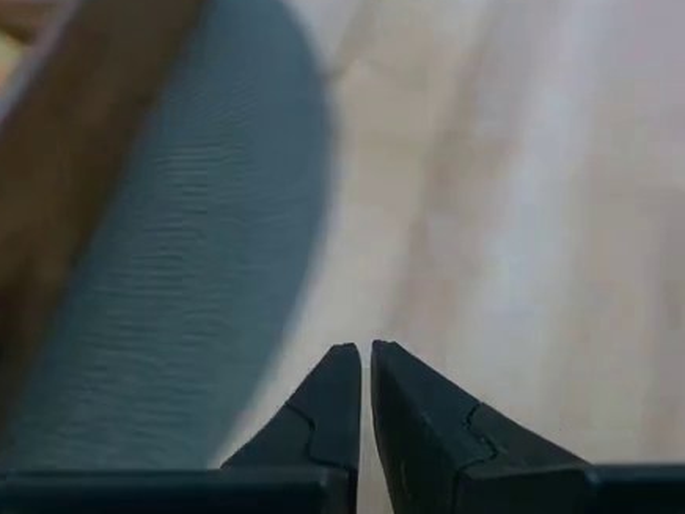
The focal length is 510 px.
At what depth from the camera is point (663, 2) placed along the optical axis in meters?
0.19

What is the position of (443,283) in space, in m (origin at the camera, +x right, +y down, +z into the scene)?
(0.029, 0.008, 0.148)

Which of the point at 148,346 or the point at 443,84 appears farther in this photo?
the point at 443,84

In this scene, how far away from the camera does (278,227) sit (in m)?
0.16

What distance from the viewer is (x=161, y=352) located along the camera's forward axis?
5.74 inches

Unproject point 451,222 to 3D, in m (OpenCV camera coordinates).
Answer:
(0.033, -0.010, 0.157)

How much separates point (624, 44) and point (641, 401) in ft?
0.42

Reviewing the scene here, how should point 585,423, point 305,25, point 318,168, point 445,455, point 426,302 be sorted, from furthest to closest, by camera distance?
point 305,25 > point 318,168 > point 426,302 > point 585,423 > point 445,455

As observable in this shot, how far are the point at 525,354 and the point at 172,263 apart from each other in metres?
0.11

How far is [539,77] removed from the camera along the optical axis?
7.16 inches

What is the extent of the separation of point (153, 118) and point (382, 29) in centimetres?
9.7

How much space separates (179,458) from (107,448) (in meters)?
0.02

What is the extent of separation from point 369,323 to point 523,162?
7.2cm

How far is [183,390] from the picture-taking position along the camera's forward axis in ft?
0.46

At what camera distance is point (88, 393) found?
141 mm

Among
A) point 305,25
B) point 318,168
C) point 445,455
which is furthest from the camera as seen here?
point 305,25

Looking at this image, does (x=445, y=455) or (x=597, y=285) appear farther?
(x=597, y=285)

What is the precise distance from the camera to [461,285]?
0.15 meters

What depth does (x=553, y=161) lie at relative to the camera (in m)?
0.16

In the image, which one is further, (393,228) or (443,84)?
(443,84)

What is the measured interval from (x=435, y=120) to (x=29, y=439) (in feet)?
0.53

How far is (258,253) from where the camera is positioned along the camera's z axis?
160 mm

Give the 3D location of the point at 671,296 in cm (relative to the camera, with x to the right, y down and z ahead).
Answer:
(8.6, 1.0, 13.8)
